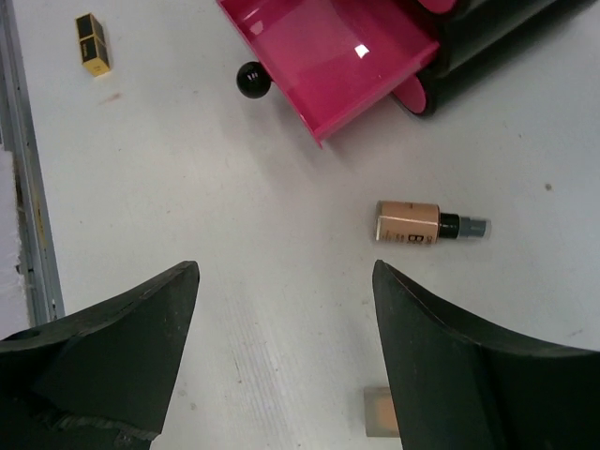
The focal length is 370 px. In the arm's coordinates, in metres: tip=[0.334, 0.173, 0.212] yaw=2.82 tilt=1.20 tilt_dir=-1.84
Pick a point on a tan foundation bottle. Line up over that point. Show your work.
Tan foundation bottle: at (403, 222)
Spot straight below the gripper: (321, 313)
Offset right in the picture ≈ 0.073 m
Offset up in the picture ≈ 0.072 m
Picture right, in the arm's axes = (cos(yaw), sin(yaw)) = (cos(2.82), sin(2.82)) = (-0.949, 0.316)
Picture up, in the arm's axes = (-sin(yaw), cos(yaw)) = (-0.316, -0.949)
Move = offset right · picture right + offset up · picture up = 0.073 · (-0.949, 0.316) + 0.072 · (-0.316, -0.949) = (-0.092, -0.045) m
Goal = tip + move = (0.334, 0.173) + (-0.092, -0.045) = (0.242, 0.128) m
Distance to move = √((-0.092)² + (-0.045)²) = 0.102 m
Lined up already (within 0.02 m)? 0.102 ≥ 0.02, so no
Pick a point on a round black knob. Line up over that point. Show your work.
Round black knob: at (253, 80)
Spot straight below the gripper: (321, 313)
Offset right in the picture ≈ -0.048 m
Offset up in the picture ≈ 0.186 m
Picture right, in the arm's axes = (cos(yaw), sin(yaw)) = (cos(2.82), sin(2.82)) = (-0.949, 0.316)
Picture up, in the arm's axes = (-sin(yaw), cos(yaw)) = (-0.316, -0.949)
Move = offset right · picture right + offset up · picture up = -0.048 · (-0.949, 0.316) + 0.186 · (-0.316, -0.949) = (-0.013, -0.192) m
Goal = tip + move = (0.334, 0.173) + (-0.013, -0.192) = (0.321, -0.019) m
Distance to move = √((-0.013)² + (-0.192)²) = 0.192 m
Lined up already (within 0.02 m)? 0.192 ≥ 0.02, so no
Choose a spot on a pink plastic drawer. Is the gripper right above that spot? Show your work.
Pink plastic drawer: at (336, 55)
Spot straight below the gripper: (321, 313)
Offset right in the picture ≈ 0.022 m
Offset up in the picture ≈ 0.217 m
Picture right, in the arm's axes = (cos(yaw), sin(yaw)) = (cos(2.82), sin(2.82)) = (-0.949, 0.316)
Picture up, in the arm's axes = (-sin(yaw), cos(yaw)) = (-0.316, -0.949)
Move = offset right · picture right + offset up · picture up = 0.022 · (-0.949, 0.316) + 0.217 · (-0.316, -0.949) = (-0.089, -0.199) m
Goal = tip + move = (0.334, 0.173) + (-0.089, -0.199) = (0.245, -0.026) m
Distance to move = √((-0.089)² + (-0.199)²) = 0.218 m
Lined up (within 0.02 m)? 0.218 ≥ 0.02, so no
